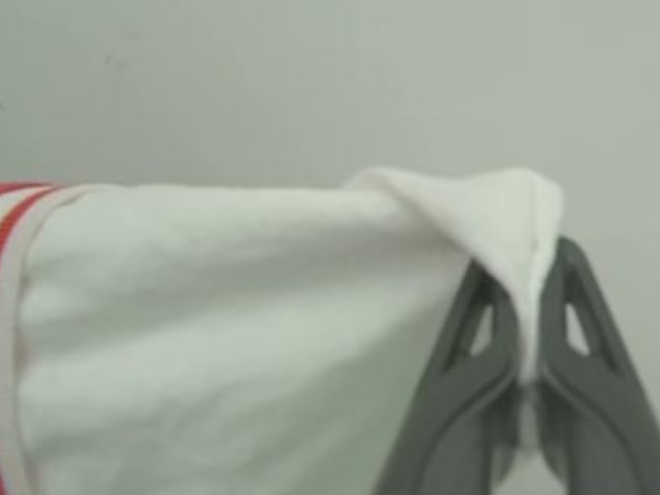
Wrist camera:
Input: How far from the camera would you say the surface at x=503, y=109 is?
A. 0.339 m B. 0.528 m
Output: B. 0.528 m
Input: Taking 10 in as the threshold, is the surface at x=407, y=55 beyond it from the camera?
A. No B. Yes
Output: B. Yes
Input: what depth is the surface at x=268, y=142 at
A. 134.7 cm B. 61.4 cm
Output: B. 61.4 cm
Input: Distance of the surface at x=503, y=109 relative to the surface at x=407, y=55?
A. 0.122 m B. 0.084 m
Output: B. 0.084 m
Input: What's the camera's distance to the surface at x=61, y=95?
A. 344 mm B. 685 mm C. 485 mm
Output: B. 685 mm
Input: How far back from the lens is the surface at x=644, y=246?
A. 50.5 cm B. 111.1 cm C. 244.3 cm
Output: A. 50.5 cm
